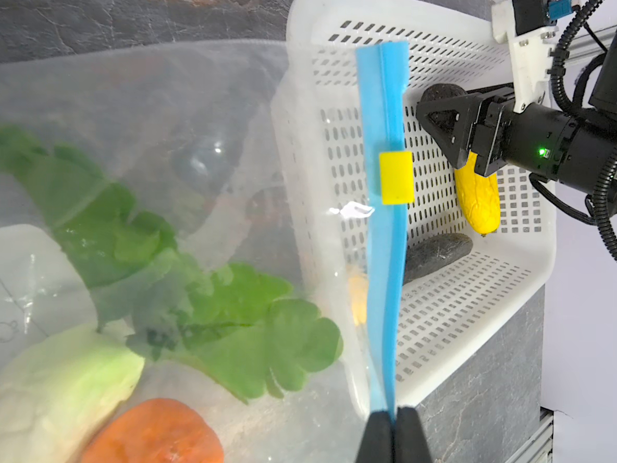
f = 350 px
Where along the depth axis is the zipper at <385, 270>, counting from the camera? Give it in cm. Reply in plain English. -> The zipper at <385, 270> has a depth from the camera of 9.0 cm.
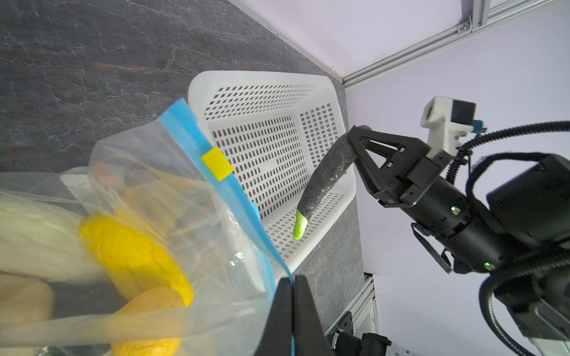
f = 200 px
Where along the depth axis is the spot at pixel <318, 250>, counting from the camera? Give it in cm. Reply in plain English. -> The spot at pixel <318, 250> has a depth from the camera of 52.8 cm.
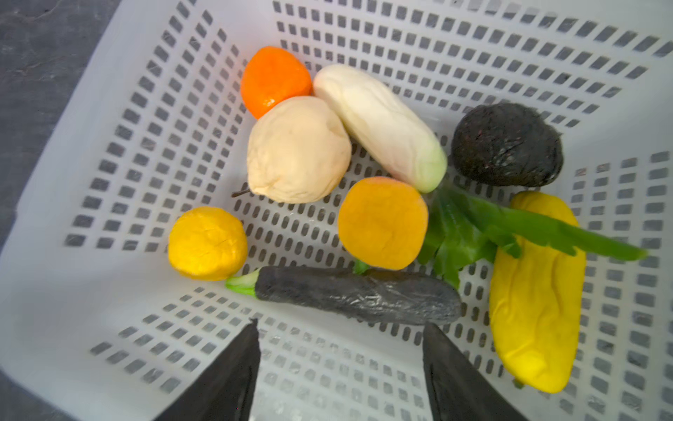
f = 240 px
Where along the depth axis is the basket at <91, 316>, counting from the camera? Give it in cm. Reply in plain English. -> The basket at <91, 316> has a depth from the camera of 13.0 cm.
